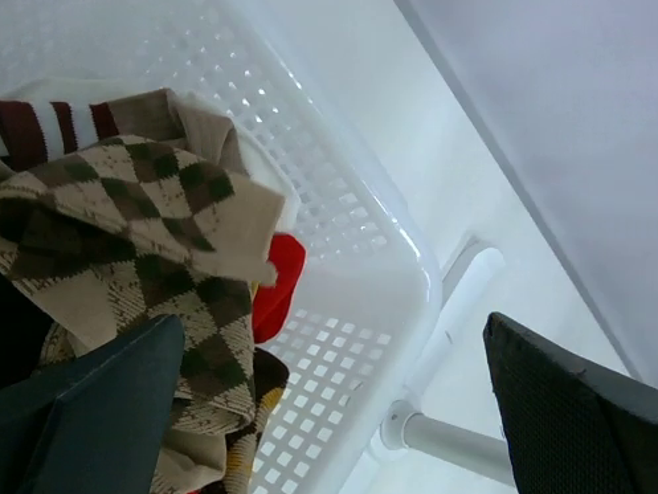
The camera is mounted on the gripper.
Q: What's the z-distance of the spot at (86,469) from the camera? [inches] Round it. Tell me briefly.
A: Maybe 4 inches.
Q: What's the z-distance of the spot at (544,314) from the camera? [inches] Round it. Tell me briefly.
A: Maybe 21 inches.
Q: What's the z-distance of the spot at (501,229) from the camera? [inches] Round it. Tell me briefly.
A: Maybe 20 inches.
